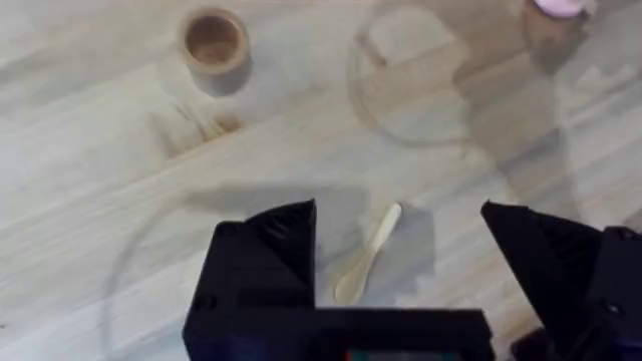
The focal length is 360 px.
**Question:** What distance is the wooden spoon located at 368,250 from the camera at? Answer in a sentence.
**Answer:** The estimated depth of the wooden spoon located at 368,250 from the camera is 35.6 cm.

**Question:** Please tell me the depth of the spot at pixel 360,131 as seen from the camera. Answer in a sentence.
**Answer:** The camera's distance to the spot at pixel 360,131 comes out to 36.8 cm.

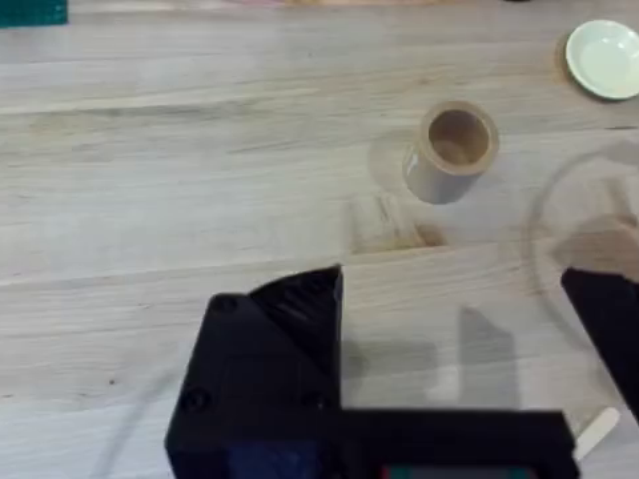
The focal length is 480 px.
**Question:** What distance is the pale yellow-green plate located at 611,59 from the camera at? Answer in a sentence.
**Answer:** The estimated depth of the pale yellow-green plate located at 611,59 from the camera is 42.1 cm.

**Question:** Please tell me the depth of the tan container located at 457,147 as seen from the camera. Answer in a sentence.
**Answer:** The camera's distance to the tan container located at 457,147 comes out to 37.0 cm.

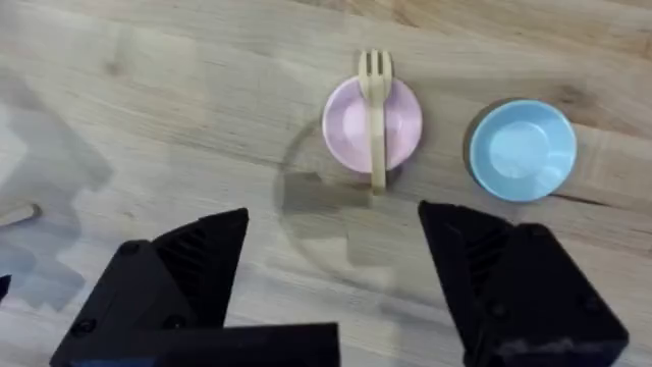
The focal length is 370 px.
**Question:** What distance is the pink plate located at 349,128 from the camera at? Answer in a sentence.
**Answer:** The estimated depth of the pink plate located at 349,128 from the camera is 30.5 cm.

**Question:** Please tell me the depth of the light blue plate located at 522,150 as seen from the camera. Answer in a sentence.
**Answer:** The camera's distance to the light blue plate located at 522,150 comes out to 29.4 cm.

